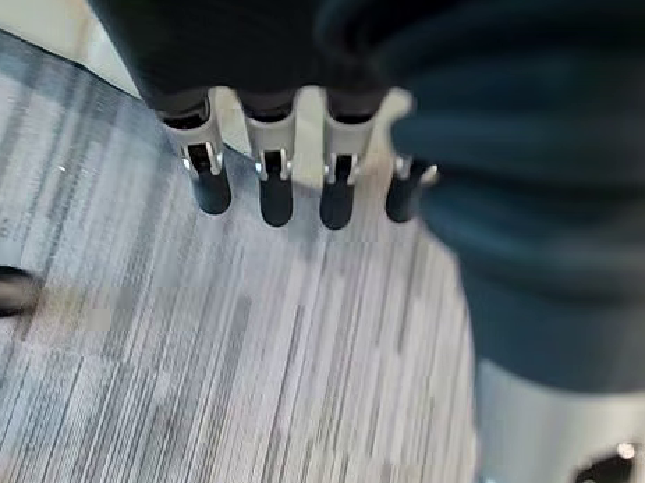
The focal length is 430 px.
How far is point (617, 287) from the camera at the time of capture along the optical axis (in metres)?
0.046

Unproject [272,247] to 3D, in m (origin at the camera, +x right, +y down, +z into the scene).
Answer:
(-0.081, 0.011, 0.716)

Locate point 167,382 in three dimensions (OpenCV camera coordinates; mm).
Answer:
(-219, 200, 611)

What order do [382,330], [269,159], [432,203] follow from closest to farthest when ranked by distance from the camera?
[432,203] < [269,159] < [382,330]

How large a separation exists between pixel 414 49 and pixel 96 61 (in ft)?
2.184

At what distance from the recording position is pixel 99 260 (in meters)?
0.597

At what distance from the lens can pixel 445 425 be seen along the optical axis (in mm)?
859

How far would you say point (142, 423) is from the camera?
588 mm

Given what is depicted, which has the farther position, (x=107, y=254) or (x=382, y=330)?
(x=382, y=330)

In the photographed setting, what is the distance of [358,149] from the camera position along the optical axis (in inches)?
6.17

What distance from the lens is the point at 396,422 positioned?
0.796 meters

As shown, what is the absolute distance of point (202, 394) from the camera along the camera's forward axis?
63.0cm

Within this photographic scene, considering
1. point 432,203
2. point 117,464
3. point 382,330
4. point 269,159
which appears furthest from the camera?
point 382,330

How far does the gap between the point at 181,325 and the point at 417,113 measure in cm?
62.8

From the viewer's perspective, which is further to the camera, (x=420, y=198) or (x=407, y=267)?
(x=407, y=267)

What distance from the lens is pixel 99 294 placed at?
0.590m

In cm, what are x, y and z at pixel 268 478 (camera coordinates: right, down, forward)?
(-8.6, 37.5, 65.9)

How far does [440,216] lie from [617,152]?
2.2cm

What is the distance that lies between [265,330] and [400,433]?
1.143ft

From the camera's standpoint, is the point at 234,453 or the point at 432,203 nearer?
the point at 432,203

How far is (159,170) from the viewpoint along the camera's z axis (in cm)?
65.0

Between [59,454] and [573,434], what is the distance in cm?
65.3

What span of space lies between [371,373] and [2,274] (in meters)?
0.568
